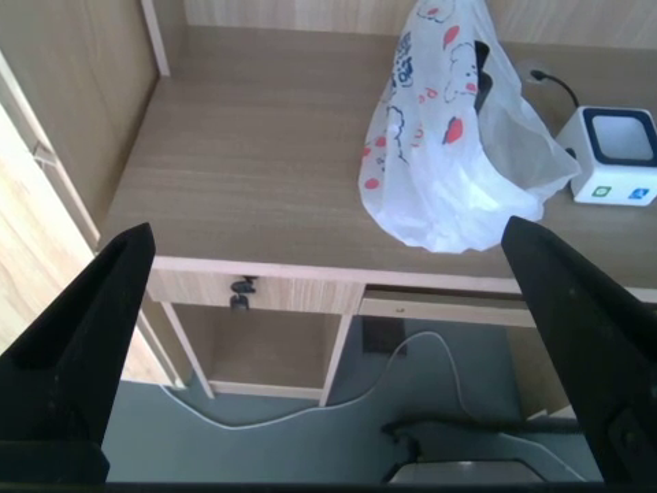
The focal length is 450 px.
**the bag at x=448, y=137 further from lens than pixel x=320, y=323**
no

